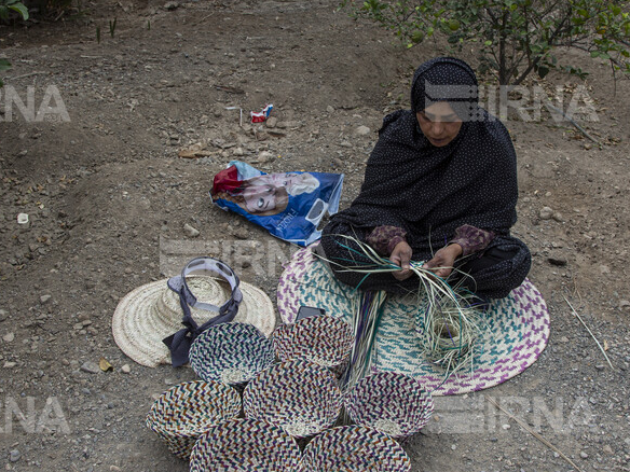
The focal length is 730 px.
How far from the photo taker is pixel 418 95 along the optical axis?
2726 millimetres

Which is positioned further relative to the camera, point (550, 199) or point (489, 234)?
point (550, 199)

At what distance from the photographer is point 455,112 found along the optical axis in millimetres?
2669

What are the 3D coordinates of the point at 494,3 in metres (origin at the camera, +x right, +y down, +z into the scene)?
(0.93, -1.20, 3.76)

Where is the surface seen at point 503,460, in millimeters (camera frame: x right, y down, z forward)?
(581, 694, 2238)

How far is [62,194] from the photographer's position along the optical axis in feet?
11.2

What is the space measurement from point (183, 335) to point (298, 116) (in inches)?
76.5

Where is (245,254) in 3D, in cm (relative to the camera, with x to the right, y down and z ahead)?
(-30, 8, 315)

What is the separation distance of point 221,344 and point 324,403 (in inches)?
16.6

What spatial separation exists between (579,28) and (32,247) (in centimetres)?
286

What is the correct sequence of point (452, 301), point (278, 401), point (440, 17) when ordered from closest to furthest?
point (278, 401)
point (452, 301)
point (440, 17)

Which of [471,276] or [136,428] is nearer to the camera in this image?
[136,428]

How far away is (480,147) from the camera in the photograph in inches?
111

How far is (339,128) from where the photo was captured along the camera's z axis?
4054 mm

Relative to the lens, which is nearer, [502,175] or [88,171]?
[502,175]

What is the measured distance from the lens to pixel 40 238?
314 cm

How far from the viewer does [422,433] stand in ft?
7.65

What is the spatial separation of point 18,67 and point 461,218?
111 inches

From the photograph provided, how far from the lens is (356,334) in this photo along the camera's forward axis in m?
2.66

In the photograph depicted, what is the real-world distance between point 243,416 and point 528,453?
2.94 ft

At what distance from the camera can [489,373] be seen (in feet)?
8.41

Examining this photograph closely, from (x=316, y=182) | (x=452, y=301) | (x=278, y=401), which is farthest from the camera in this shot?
(x=316, y=182)

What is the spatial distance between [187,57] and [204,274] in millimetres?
2194
